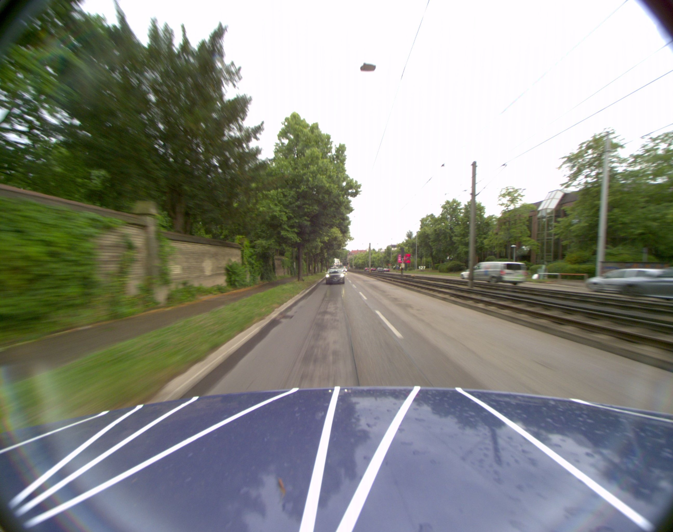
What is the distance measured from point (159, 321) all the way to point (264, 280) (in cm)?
1330

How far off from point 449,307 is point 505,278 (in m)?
11.3

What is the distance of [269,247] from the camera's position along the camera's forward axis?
16.3 metres

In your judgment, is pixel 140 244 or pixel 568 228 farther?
pixel 568 228

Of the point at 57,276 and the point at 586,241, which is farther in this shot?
the point at 586,241

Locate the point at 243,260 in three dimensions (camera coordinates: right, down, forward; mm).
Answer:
(-6231, -535, 15561)

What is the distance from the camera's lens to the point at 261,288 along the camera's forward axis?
631 inches

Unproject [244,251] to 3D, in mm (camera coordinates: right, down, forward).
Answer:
(-6109, -1115, 15505)

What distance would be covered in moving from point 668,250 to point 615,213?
29.3 feet

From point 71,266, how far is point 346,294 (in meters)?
11.2

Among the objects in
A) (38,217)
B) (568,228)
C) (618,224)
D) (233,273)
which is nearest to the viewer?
(38,217)

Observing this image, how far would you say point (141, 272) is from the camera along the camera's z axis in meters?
7.28

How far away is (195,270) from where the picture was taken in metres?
10.2

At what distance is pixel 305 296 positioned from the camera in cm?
1352

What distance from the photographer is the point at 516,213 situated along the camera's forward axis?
1336 inches

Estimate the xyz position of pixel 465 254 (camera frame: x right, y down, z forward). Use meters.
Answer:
(23.01, -2.61, 42.46)

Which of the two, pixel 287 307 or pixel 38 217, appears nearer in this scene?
pixel 38 217

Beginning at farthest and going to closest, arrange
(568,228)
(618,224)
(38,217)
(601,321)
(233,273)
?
(568,228) → (618,224) → (233,273) → (601,321) → (38,217)

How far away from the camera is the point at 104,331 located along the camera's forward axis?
17.7 ft

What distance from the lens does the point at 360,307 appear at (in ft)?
32.0

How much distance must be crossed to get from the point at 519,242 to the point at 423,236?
27.0 meters

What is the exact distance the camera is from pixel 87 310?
5504 millimetres

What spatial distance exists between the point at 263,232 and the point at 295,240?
323cm
